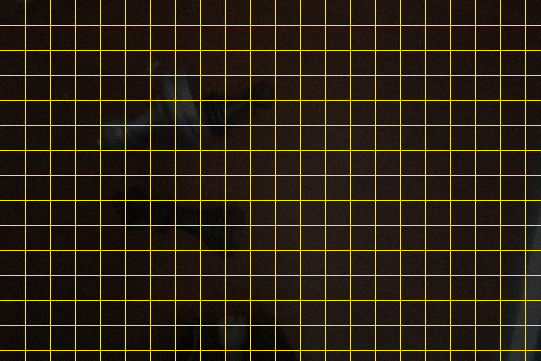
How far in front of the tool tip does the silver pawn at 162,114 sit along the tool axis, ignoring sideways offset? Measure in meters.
0.020
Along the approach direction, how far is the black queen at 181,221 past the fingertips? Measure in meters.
0.011
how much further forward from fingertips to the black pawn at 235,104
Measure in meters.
0.028
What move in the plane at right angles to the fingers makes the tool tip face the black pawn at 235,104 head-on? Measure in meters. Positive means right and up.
(+0.000, +0.070)
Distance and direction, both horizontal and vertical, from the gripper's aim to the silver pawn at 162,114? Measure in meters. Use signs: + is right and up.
(-0.025, +0.068)
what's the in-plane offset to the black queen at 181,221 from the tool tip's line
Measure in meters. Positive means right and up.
(-0.020, +0.035)
